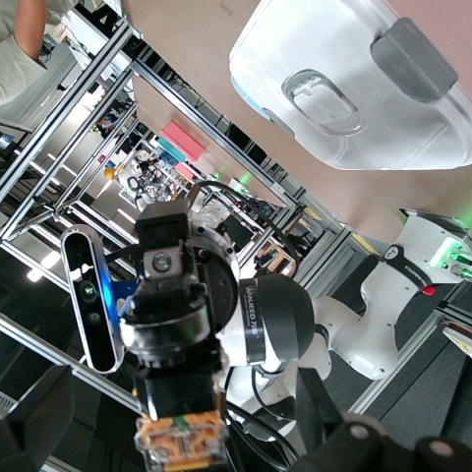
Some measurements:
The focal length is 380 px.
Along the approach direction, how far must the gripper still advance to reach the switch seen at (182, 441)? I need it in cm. 6.1 centimeters.
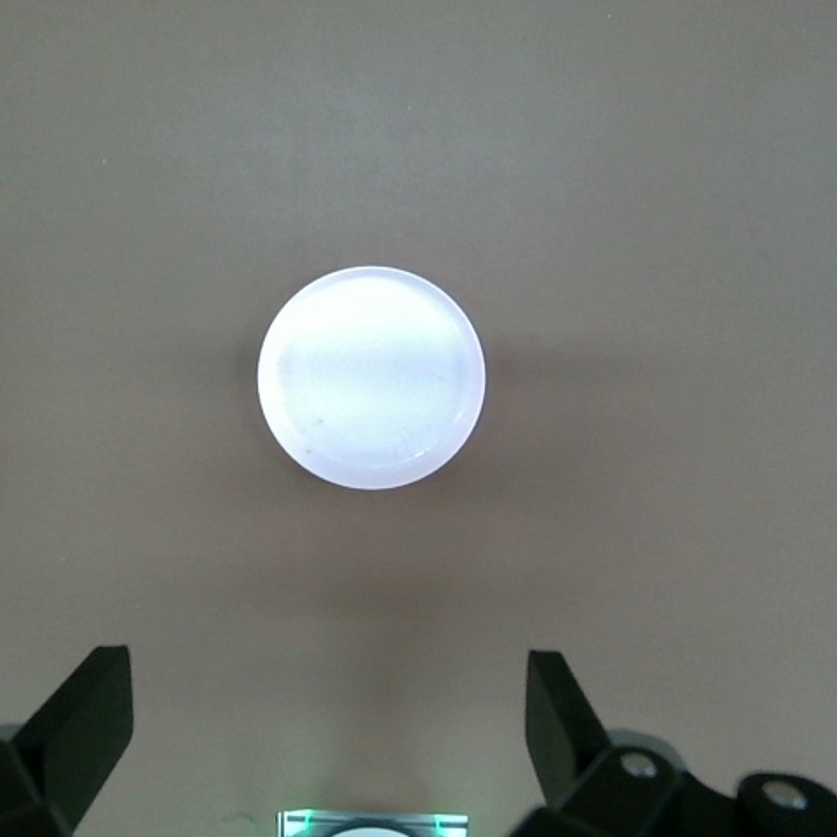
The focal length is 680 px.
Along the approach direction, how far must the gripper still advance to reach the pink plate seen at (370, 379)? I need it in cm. 40.5 centimeters.
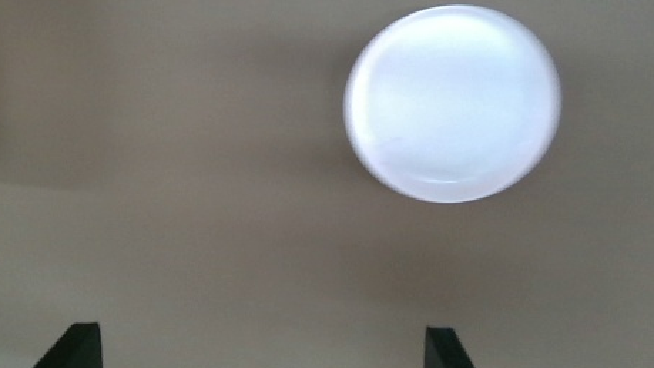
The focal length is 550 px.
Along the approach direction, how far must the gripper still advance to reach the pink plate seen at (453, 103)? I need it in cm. 35.4 centimeters.
